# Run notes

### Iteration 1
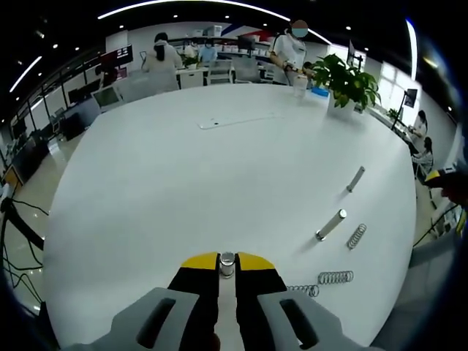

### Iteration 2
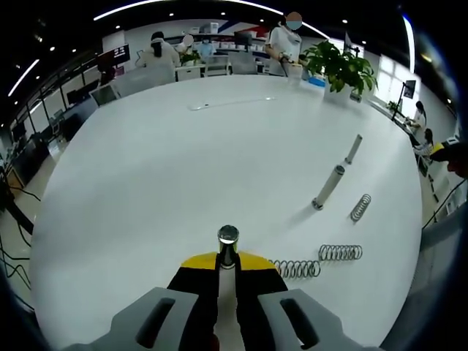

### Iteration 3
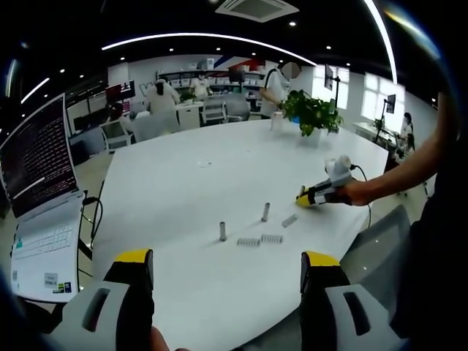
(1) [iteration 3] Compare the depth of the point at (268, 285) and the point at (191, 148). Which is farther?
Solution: the point at (191, 148)
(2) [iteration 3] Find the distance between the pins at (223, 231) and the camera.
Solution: 0.321 metres
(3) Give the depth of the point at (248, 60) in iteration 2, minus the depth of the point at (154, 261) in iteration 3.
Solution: 1.496 metres
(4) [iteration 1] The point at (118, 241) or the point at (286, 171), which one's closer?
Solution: the point at (118, 241)
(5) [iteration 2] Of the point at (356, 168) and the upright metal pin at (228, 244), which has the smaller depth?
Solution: the upright metal pin at (228, 244)
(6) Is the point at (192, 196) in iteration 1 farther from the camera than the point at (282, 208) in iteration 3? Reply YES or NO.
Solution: NO
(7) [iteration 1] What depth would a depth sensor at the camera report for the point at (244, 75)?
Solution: 1.777 metres
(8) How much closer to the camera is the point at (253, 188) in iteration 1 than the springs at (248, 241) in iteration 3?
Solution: 0.096 metres
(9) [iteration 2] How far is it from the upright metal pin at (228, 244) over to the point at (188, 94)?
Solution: 0.573 metres
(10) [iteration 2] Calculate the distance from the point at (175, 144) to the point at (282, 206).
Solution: 0.193 metres
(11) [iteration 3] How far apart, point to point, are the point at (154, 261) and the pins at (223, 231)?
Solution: 0.173 metres
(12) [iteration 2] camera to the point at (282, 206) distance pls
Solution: 0.161 metres
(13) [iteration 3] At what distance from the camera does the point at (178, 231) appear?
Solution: 0.359 metres
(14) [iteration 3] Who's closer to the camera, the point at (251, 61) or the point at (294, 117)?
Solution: the point at (294, 117)
